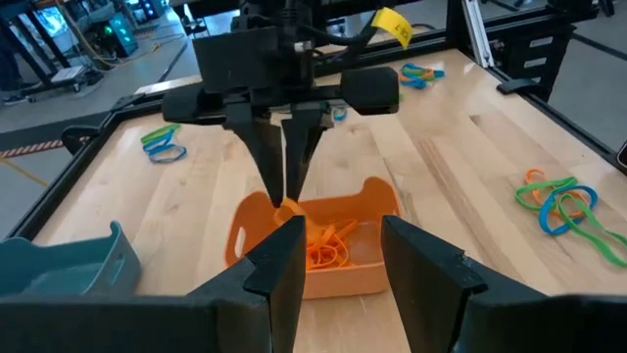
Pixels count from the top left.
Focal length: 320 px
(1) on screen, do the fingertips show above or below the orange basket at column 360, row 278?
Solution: The fingertips appear above the orange basket at column 360, row 278 in the shot.
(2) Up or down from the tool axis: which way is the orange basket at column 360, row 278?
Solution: Shift down.
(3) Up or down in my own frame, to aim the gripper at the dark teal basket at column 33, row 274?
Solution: You'd move down.
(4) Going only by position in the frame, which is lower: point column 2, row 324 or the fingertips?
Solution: In the frame, point column 2, row 324 appears lower than the fingertips.
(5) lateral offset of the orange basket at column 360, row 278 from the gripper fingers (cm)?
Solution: About 2.4cm right.
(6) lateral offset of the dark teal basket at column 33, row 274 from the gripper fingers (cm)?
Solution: About 33.1cm left.
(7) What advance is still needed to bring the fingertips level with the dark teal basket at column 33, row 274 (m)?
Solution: Around 0.201m forward.
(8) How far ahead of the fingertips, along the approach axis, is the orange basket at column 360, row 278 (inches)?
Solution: That'd be 4.5in.
